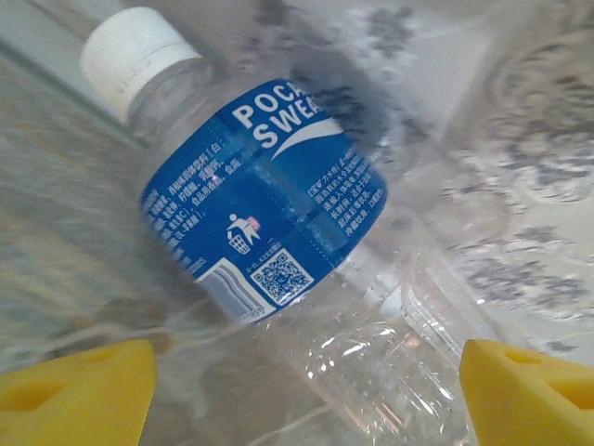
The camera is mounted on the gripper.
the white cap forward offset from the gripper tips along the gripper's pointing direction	0.04 m
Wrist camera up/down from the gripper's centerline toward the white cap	up
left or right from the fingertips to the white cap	left
